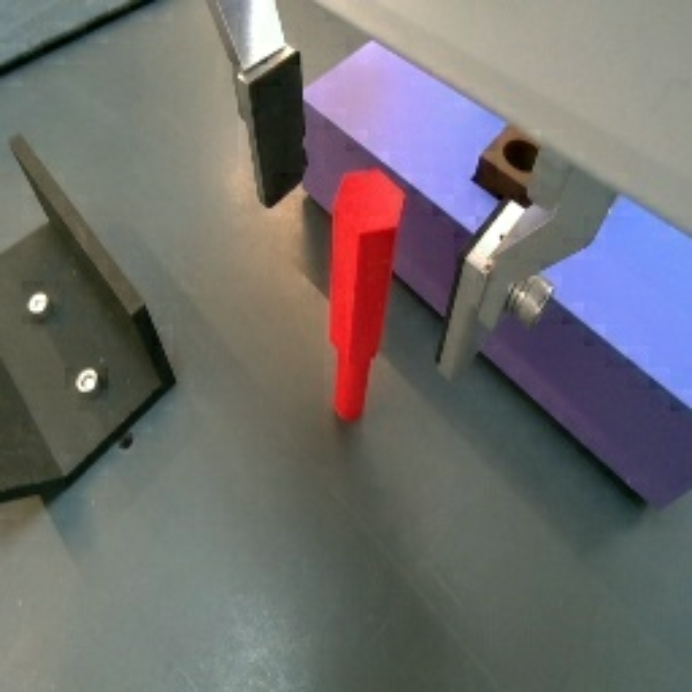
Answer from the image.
Input: What distance is the spot at pixel (217, 374) from the camera at (metres)?
Output: 0.215
Input: At what distance from the camera does the spot at pixel (620, 539) appear (metres)?
Output: 0.187
Input: Give me the range from the camera to the spot at pixel (479, 639). In metres, please.
Output: 0.168
Input: So how far away from us is the spot at pixel (455, 623) in this picture (metres)?
Output: 0.170
Input: Estimate, in the real 3D scene, the distance from the spot at pixel (455, 623) to the spot at pixel (620, 539). In metres, please.
Output: 0.083
Input: distance from camera to the spot at pixel (277, 520) (metres)?
Output: 0.185
Input: Give me the depth of the spot at pixel (496, 533). In metres, please.
Output: 0.186
Input: Estimate depth: the spot at pixel (406, 190). In metres, please.
Output: 0.206
